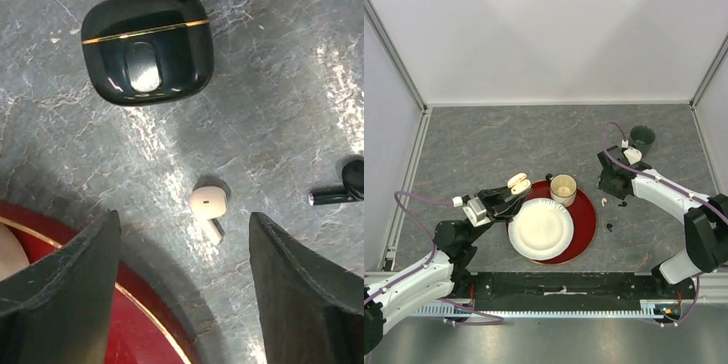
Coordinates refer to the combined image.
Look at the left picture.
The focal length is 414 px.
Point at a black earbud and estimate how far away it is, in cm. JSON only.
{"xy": [347, 184], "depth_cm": 17.9}
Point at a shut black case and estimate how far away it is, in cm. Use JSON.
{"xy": [147, 45], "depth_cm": 16.0}
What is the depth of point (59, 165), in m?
0.209
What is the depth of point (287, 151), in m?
0.187
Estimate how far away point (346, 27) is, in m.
0.166
